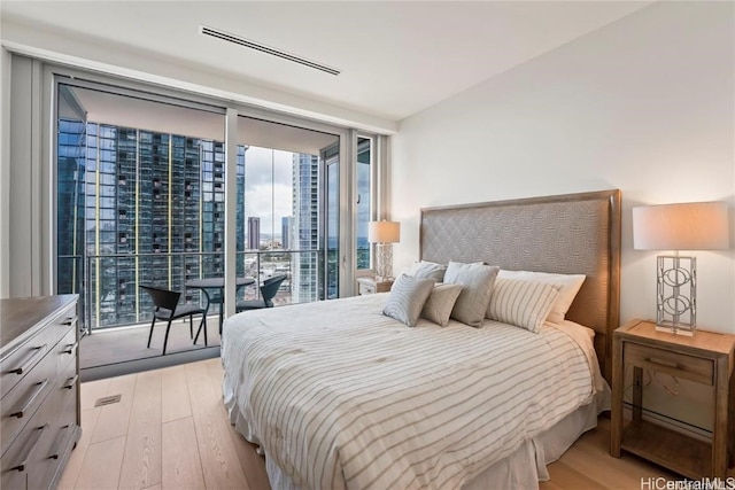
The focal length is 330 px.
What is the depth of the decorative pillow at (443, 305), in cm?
227.7
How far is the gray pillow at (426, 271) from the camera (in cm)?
283.8
